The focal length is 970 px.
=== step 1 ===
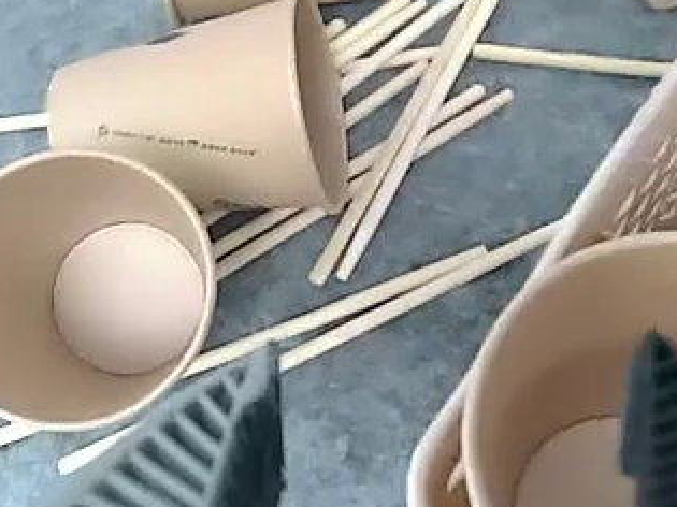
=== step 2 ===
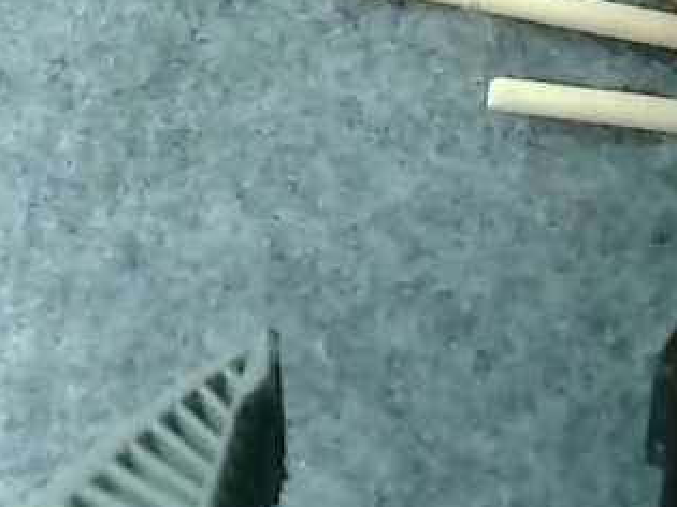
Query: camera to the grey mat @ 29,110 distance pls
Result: 17.7 cm
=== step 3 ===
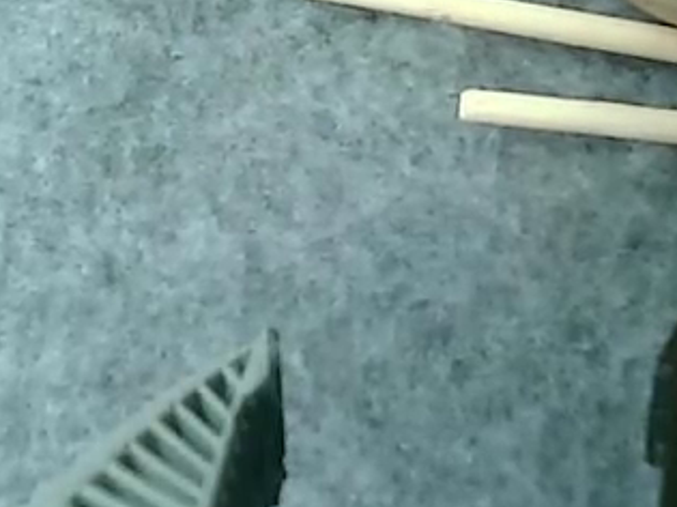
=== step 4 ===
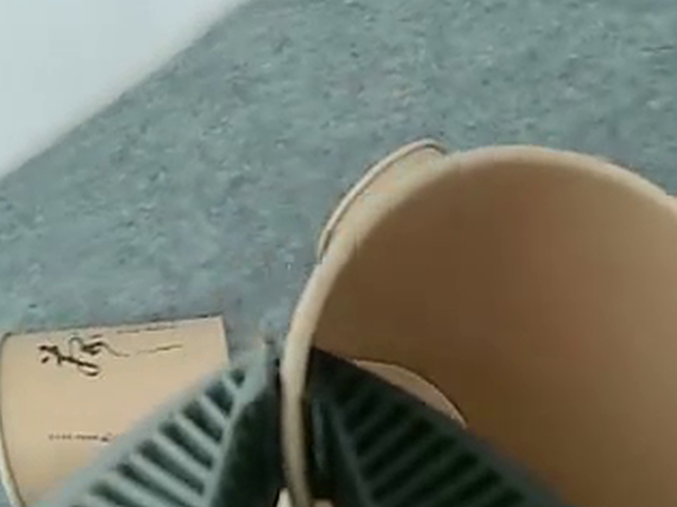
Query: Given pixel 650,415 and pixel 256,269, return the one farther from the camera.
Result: pixel 256,269
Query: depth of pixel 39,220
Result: 49.1 cm
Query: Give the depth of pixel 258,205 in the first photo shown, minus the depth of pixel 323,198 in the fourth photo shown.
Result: -15.1 cm
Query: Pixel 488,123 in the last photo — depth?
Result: 48.3 cm
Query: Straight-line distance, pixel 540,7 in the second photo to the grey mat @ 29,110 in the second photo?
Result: 9.3 cm
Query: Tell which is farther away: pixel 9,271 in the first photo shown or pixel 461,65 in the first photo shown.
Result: pixel 461,65 in the first photo shown
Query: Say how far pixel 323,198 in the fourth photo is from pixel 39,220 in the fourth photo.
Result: 14.3 cm
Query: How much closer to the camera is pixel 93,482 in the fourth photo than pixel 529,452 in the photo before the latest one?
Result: 5.4 cm
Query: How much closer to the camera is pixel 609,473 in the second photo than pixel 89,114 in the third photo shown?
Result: 2.4 cm
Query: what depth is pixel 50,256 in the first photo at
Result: 32.8 cm
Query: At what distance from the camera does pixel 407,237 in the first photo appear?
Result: 34.6 cm
